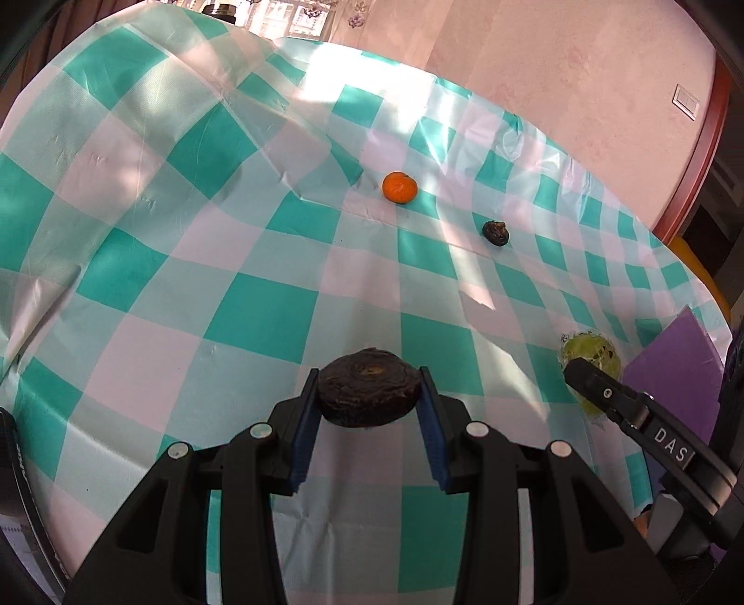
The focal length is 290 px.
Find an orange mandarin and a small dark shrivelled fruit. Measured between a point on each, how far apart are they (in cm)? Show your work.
Orange mandarin: at (399, 187), depth ≈ 30.1 cm
Small dark shrivelled fruit: at (495, 233), depth ≈ 32.0 cm
Gap across the image ≈ 12.9 cm
Depth gap = 32.0 - 30.1 = 1.9 cm
Distance = √(gap across the image² + depth gap²) = √(12.9² + 1.9²) = 13.0 cm
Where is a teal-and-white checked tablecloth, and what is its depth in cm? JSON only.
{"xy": [261, 321], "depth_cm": 15.4}
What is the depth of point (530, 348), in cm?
21.1
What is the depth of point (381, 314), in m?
0.19
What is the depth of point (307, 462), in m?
0.08
